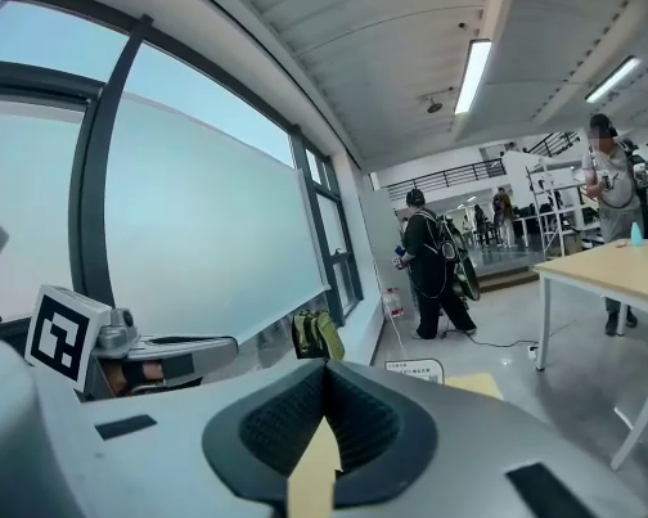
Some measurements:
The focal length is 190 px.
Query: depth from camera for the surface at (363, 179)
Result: 11.6 feet
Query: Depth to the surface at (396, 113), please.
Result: 7.5 feet
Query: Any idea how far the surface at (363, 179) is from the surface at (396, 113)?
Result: 4.6 feet
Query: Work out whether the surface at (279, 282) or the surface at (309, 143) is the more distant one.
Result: the surface at (309, 143)
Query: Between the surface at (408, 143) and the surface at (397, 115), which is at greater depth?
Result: the surface at (408, 143)
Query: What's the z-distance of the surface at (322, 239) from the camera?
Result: 6.2 feet
